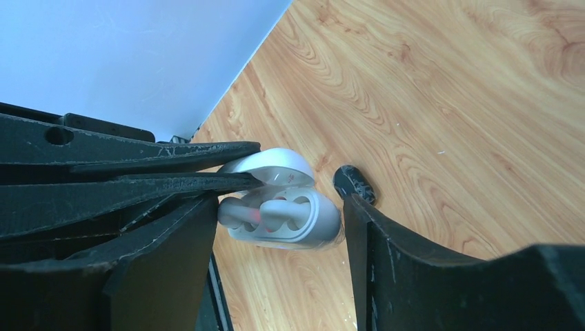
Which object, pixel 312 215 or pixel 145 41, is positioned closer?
pixel 312 215

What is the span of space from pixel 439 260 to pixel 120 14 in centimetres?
66.8

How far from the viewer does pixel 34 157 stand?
11.0 centimetres

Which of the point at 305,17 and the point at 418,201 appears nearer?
the point at 418,201

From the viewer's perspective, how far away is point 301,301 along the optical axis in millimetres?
401

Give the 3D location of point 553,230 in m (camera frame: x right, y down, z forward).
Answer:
(0.221, 0.056, 0.246)

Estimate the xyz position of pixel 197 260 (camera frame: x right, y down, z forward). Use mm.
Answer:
(-36, 38, 117)

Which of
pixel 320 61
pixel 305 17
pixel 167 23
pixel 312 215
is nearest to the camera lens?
pixel 312 215

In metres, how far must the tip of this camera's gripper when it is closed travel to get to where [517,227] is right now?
0.242

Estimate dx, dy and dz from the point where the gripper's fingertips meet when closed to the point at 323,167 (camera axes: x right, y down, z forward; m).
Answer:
(0.055, -0.012, 0.277)

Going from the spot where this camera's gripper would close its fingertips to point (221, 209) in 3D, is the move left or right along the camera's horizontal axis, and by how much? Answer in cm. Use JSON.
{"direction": "left", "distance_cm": 2.6}

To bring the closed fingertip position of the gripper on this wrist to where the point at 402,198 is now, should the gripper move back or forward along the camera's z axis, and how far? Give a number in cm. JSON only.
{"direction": "forward", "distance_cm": 19.0}

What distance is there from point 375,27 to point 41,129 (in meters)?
0.419

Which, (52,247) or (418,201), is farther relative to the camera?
(418,201)

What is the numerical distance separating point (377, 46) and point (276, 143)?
216 mm

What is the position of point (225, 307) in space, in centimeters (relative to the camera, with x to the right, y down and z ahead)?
(-11.0, 24.6, 50.4)

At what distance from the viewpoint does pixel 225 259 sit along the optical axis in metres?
0.530

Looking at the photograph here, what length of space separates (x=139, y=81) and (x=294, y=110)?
388 mm

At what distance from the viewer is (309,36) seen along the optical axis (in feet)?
1.692

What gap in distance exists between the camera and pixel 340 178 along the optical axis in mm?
374

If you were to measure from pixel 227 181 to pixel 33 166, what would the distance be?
2.84 inches

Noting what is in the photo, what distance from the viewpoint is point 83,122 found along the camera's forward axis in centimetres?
14.8

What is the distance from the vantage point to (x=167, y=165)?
125 millimetres

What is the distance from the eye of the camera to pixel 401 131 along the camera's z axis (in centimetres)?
35.9

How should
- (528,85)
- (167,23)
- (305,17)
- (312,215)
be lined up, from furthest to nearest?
1. (167,23)
2. (305,17)
3. (528,85)
4. (312,215)

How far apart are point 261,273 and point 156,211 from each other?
348mm

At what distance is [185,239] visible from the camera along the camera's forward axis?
0.341 feet
